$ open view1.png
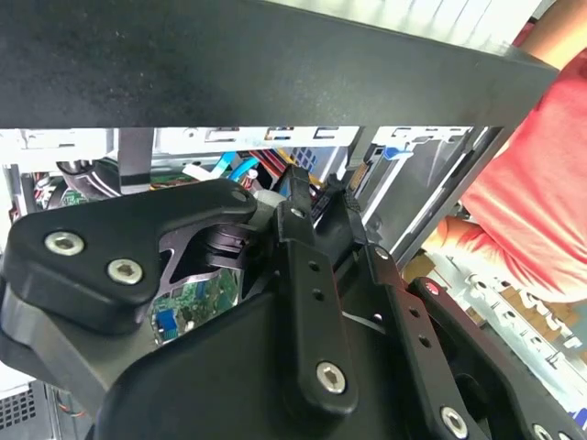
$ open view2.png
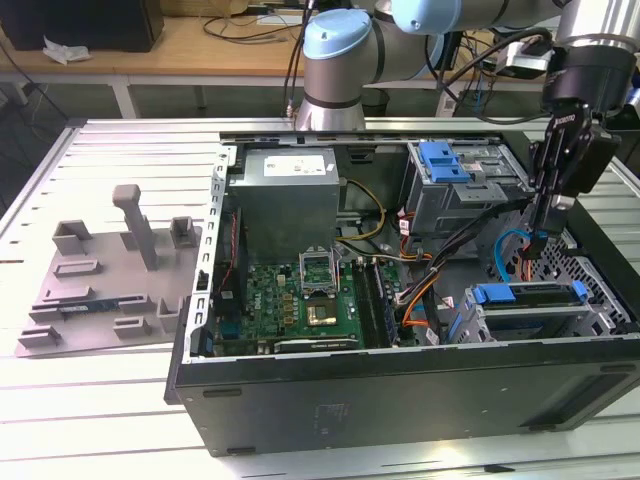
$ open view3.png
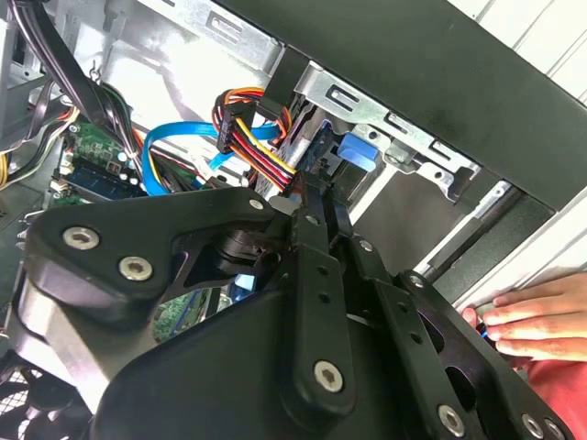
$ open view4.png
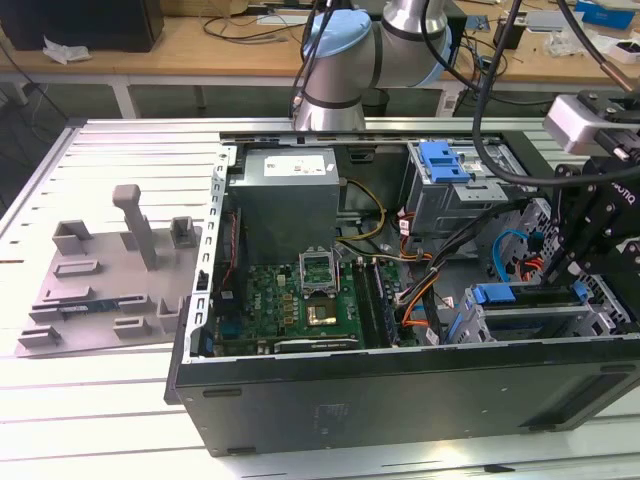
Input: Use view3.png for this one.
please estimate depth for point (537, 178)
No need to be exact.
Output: Its depth is about 14 centimetres.
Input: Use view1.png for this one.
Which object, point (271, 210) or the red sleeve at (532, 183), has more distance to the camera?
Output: Probably the red sleeve at (532, 183).
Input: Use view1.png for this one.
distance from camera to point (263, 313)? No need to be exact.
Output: Close to 8 centimetres.
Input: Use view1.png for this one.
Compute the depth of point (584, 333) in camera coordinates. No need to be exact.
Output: I'd estimate 252 centimetres.
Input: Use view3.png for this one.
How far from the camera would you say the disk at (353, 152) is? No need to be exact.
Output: About 15 centimetres.
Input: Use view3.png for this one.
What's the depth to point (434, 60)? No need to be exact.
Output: Roughly 12 centimetres.
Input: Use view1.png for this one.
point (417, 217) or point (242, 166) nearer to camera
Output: Point (242, 166) is closest.
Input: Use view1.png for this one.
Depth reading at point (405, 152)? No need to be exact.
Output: 20 centimetres.
